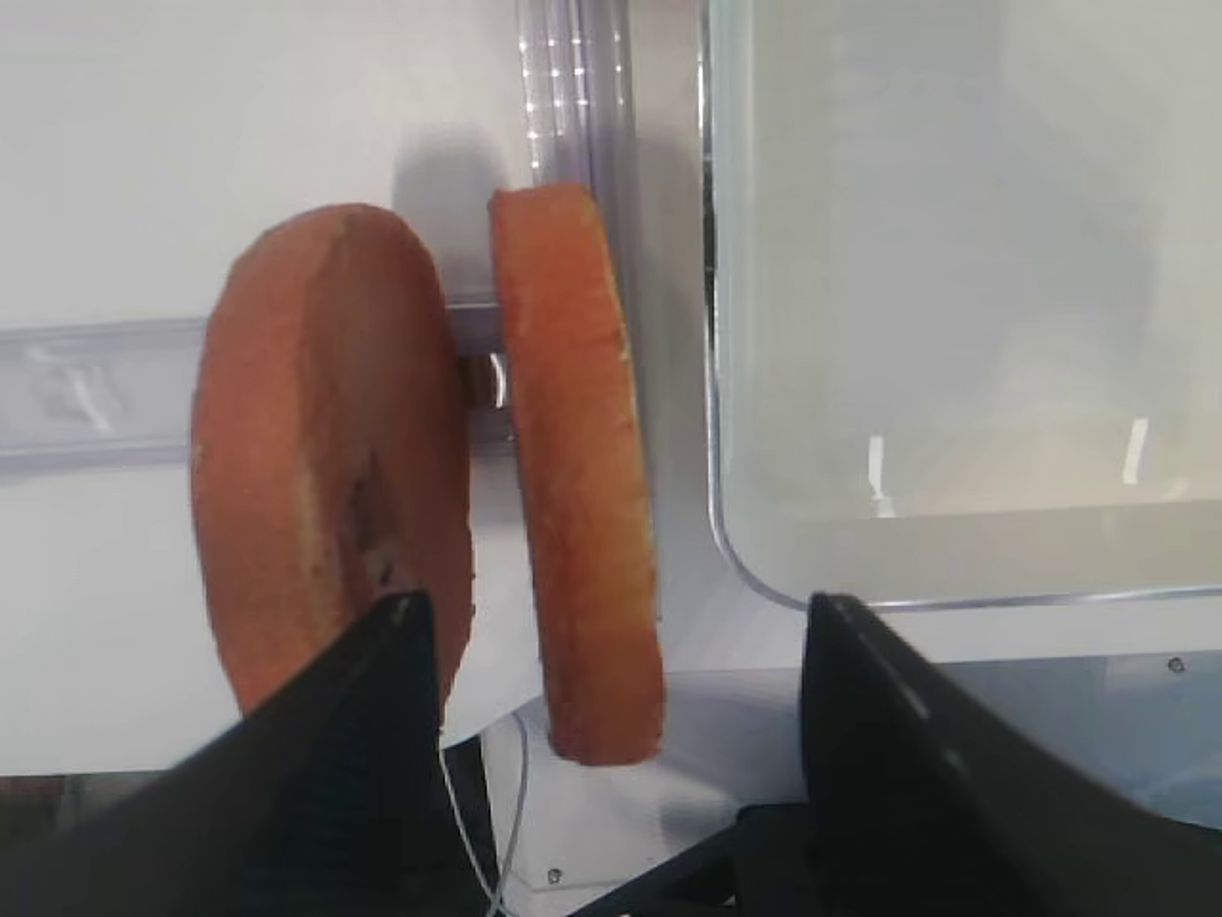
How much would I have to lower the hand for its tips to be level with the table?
10.4 cm
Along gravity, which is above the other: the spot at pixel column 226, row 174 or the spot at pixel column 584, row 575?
The spot at pixel column 584, row 575
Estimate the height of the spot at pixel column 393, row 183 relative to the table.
0.0 cm
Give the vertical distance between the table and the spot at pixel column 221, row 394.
9.1 cm
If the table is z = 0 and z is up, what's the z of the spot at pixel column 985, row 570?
1.8 cm
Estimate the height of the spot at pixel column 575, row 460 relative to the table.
9.6 cm
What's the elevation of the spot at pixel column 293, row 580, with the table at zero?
10.1 cm
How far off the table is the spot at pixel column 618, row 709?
10.0 cm
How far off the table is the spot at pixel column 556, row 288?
8.1 cm
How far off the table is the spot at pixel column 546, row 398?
9.1 cm
